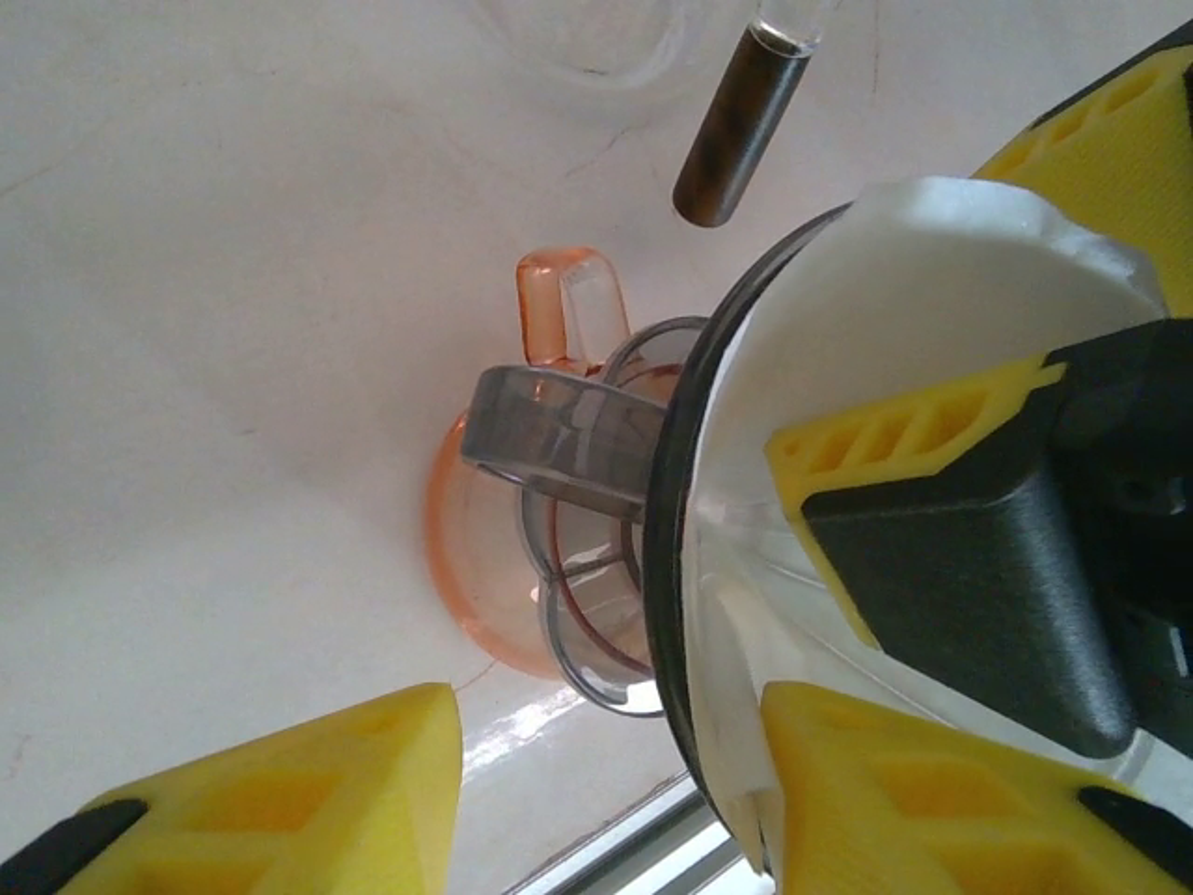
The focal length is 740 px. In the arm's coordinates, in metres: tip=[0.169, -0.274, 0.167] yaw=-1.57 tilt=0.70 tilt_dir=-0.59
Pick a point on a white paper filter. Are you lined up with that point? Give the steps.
White paper filter: pixel (897, 301)
Where the gripper would land if lowered straight down: (405, 612)
Error right in the image ≈ 0.046 m
Error up in the image ≈ 0.058 m
Image right, in the arm's axes = (cos(yaw), sin(yaw)) = (cos(-1.57), sin(-1.57)) = (0.001, -1.000)
Image up, in the arm's axes = (-sin(yaw), cos(yaw)) = (1.000, 0.001)
Move = error right × image right + error up × image up = 0.046 × (0.001, -1.000) + 0.058 × (1.000, 0.001) = (0.058, -0.046) m
New position = tip + move = (0.169, -0.274) + (0.058, -0.046) = (0.227, -0.320) m
Distance to move = √(0.058² + (-0.046)²) = 0.074 m
Lined up (within 0.02 m)? 0.074 ≥ 0.02, so no
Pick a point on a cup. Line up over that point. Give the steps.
Cup: pixel (476, 560)
Where the gripper would land if lowered straight down: (405, 612)
Error right in the image ≈ 0.022 m
Error up in the image ≈ 0.015 m
Image right, in the arm's axes = (cos(yaw), sin(yaw)) = (cos(-1.57), sin(-1.57)) = (0.001, -1.000)
Image up, in the arm's axes = (-sin(yaw), cos(yaw)) = (1.000, 0.001)
Move = error right × image right + error up × image up = 0.022 × (0.001, -1.000) + 0.015 × (1.000, 0.001) = (0.015, -0.022) m
New position = tip + move = (0.169, -0.274) + (0.015, -0.022) = (0.184, -0.296) m
Distance to move = √(0.015² + (-0.022)²) = 0.027 m
Lined up to begin with (within 0.02 m)? 0.027 ≥ 0.02, so no
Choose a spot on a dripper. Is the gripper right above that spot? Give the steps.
Dripper: pixel (560, 418)
Where the gripper would land if lowered straight down: (405, 612)
Error right in the image ≈ -0.006 m (measured in the arm's xy plane; from this camera angle, the point appears right of the landing spot)
Error up in the image ≈ 0.039 m
Image right, in the arm's axes = (cos(yaw), sin(yaw)) = (cos(-1.57), sin(-1.57)) = (0.001, -1.000)
Image up, in the arm's axes = (-sin(yaw), cos(yaw)) = (1.000, 0.001)
Move = error right × image right + error up × image up = -0.006 × (0.001, -1.000) + 0.039 × (1.000, 0.001) = (0.039, 0.006) m
New position = tip + move = (0.169, -0.274) + (0.039, 0.006) = (0.208, -0.268) m
Distance to move = √(0.039² + 0.006²) = 0.039 m
Lined up (within 0.02 m)? 0.039 ≥ 0.02, so no
